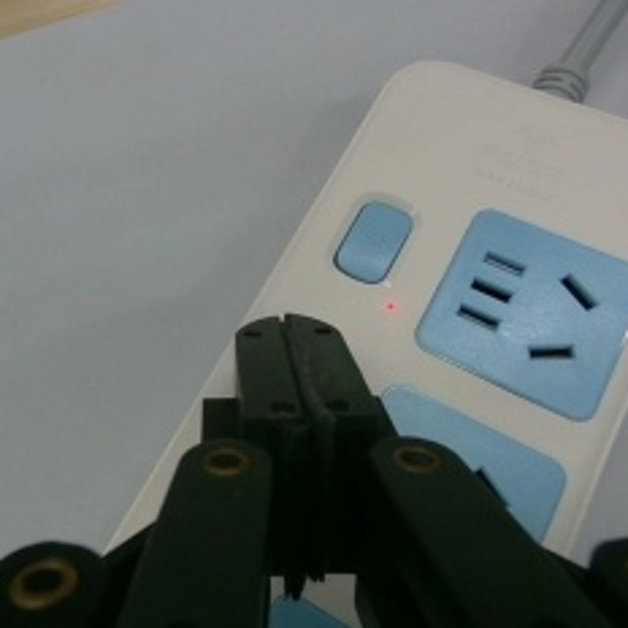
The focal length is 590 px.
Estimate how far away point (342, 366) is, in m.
0.09
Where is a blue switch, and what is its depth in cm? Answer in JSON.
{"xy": [372, 242], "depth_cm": 12.0}
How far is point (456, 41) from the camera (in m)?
0.17
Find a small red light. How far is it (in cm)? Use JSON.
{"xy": [391, 304], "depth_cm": 11.5}
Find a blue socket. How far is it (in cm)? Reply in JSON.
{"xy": [537, 309], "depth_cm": 11.1}
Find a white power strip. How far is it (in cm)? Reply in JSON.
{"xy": [531, 163], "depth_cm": 12.2}
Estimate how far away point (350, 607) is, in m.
0.09
